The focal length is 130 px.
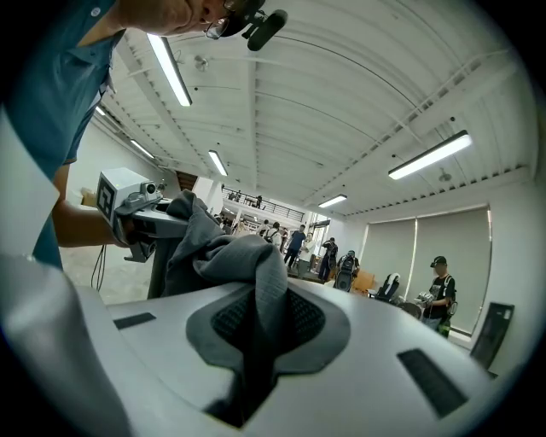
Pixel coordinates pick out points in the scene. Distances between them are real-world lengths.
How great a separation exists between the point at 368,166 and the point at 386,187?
3.405ft

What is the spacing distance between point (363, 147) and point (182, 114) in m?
3.169

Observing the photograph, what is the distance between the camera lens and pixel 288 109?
1.406 meters

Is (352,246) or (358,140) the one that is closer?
(358,140)

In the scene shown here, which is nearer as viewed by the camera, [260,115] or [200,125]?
[260,115]

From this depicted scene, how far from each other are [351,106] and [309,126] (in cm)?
63.8

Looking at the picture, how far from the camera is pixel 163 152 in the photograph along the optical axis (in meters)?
3.406

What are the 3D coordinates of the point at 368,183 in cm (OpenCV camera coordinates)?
(202.5, -69.0, 236.0)

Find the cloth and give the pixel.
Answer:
(249, 274)

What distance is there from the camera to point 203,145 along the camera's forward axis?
2778 millimetres

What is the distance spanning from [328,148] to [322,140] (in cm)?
18.7

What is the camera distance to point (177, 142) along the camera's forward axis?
2791 millimetres

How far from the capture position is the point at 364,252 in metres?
3.638

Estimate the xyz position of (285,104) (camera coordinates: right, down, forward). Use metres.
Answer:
(0.144, -1.406, 1.343)

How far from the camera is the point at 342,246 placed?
4.655 meters

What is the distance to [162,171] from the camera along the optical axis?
408.9 centimetres

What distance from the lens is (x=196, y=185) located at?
405.4 centimetres
